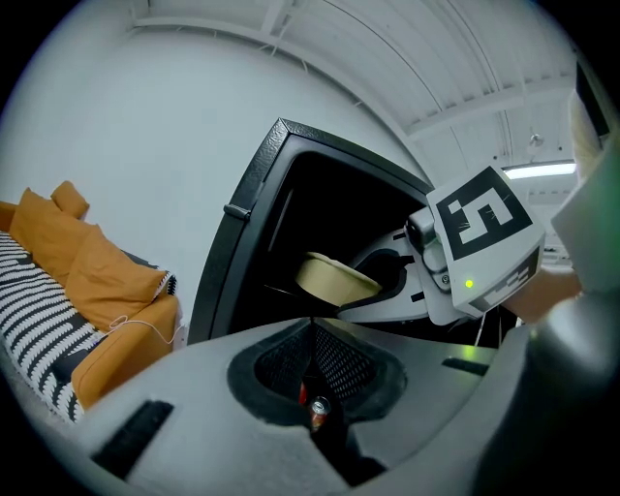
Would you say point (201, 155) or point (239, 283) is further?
point (201, 155)

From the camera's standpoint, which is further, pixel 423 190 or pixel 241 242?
pixel 423 190

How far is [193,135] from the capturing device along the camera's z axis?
59.2 cm

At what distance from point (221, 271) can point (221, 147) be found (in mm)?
951

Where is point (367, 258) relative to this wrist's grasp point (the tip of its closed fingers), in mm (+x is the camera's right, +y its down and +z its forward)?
(62, -41, 57)

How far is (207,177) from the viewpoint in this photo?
665 mm

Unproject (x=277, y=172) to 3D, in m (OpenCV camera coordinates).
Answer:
(-0.027, -0.063, 0.113)

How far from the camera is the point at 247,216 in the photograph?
0.341ft

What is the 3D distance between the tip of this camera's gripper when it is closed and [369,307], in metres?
0.051

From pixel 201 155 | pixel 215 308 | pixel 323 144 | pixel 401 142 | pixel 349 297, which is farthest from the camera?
pixel 401 142

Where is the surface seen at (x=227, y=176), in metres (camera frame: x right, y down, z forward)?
(-0.462, -0.399, 0.712)

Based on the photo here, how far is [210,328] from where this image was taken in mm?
92

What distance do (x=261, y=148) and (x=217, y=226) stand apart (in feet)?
2.433

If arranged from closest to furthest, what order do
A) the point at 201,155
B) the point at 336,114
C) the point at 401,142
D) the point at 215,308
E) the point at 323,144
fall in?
1. the point at 215,308
2. the point at 323,144
3. the point at 201,155
4. the point at 336,114
5. the point at 401,142

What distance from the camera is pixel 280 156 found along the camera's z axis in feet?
0.379

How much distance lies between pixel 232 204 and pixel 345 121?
1559 millimetres

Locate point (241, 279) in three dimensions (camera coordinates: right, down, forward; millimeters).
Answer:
(-50, 24, 100)

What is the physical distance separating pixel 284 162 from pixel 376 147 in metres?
1.687

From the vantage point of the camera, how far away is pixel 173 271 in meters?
0.606

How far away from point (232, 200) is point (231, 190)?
778 mm

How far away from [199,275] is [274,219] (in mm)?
799

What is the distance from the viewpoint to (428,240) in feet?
0.360

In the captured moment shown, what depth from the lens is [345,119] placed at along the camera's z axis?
3.575ft

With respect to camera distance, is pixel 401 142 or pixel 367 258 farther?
pixel 401 142

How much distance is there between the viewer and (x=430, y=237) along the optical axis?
0.108m

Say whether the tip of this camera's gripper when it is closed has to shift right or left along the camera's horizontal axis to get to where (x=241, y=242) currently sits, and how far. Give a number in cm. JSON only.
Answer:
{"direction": "left", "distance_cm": 5.8}
